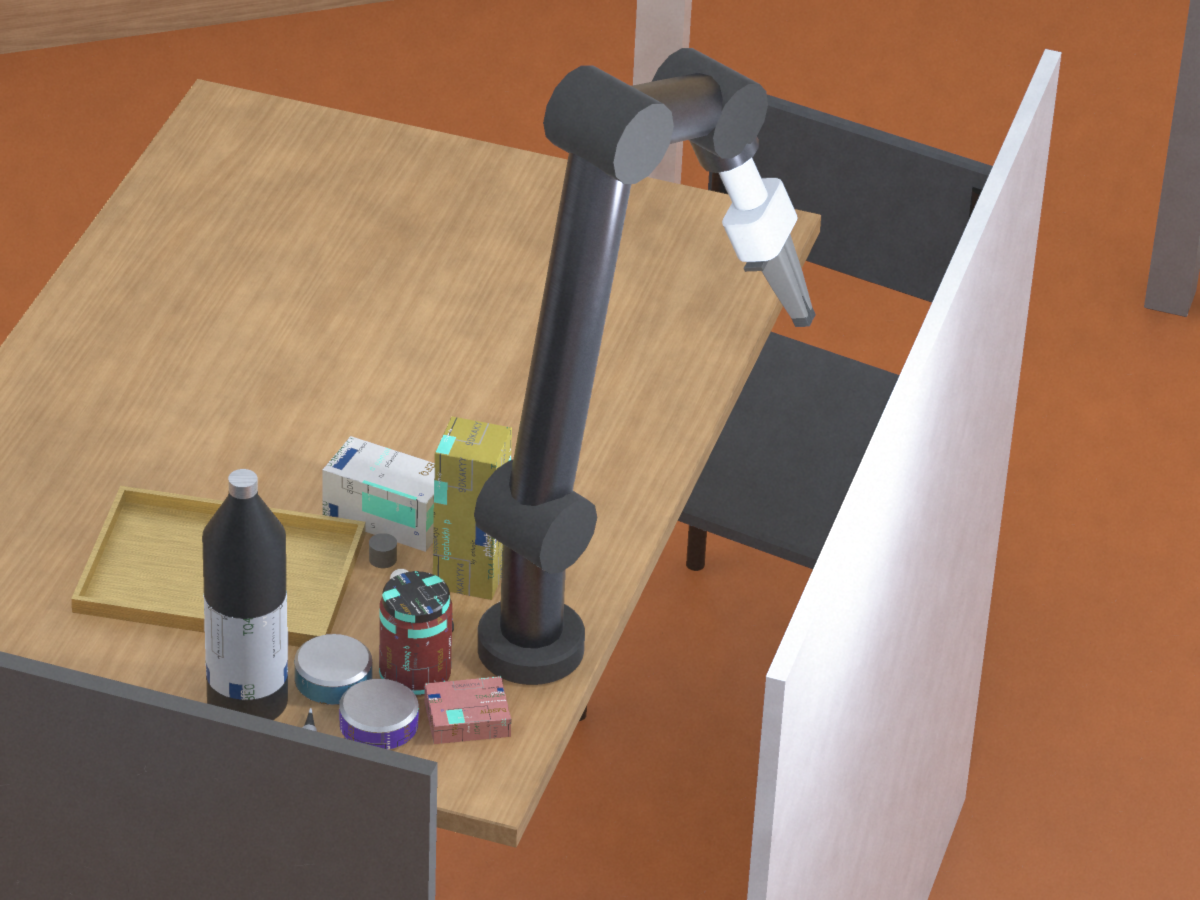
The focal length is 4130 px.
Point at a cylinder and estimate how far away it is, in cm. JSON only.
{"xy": [382, 550], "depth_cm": 465.2}
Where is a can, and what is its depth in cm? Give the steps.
Location: (379, 713)
Endpoints: (339, 714), (417, 714)
Span in pixels = 417 − 339 = 78 px
Actual span ≈ 8.4 cm
Depth = focal length × actual span ÷ span in pixels = 4130 × 8.4 ÷ 78 = 444.8 cm
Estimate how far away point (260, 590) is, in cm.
433.7
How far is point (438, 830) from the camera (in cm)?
568.4
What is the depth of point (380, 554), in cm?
465.4
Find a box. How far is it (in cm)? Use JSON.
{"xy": [456, 504], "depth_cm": 455.6}
